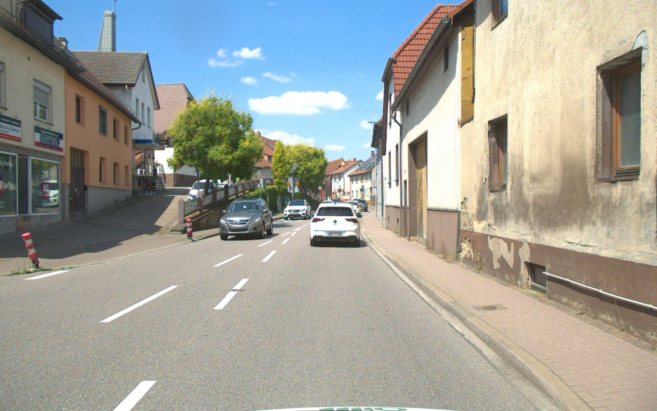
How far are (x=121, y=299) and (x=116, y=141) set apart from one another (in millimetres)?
27520

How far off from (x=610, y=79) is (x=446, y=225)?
7.71m

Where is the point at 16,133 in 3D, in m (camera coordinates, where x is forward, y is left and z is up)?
(19.95, 11.45, 2.36)

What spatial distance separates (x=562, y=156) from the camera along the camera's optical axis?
23.5 ft

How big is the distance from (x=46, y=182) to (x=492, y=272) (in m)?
19.8

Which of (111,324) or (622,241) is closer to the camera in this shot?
(622,241)

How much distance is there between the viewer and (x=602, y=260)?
616 cm

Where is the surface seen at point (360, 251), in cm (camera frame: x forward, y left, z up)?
(1744, -83, -147)

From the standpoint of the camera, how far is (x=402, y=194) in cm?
2224

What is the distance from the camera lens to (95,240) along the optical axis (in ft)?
67.1

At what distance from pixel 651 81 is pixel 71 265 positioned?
512 inches

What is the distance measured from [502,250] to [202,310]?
5.06m

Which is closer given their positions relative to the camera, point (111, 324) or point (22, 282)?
point (111, 324)

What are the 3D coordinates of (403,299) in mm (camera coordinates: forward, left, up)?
(8728, -1105, -1470)

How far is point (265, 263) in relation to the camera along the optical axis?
13.8m

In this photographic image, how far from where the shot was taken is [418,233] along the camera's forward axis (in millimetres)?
20370

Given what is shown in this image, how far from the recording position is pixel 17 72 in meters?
20.2

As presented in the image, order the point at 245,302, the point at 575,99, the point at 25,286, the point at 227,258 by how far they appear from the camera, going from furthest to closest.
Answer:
the point at 227,258
the point at 25,286
the point at 245,302
the point at 575,99

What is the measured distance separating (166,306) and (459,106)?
7.57m

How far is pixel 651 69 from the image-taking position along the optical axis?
5.28 meters

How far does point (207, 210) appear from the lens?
31.8m

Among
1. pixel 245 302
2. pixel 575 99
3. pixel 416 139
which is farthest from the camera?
pixel 416 139

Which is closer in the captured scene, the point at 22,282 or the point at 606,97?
the point at 606,97
